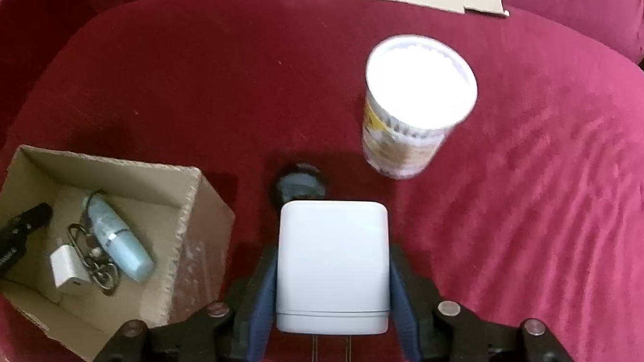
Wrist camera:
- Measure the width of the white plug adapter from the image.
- 40 mm
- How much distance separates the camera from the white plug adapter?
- 100 mm
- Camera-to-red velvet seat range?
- 206 mm
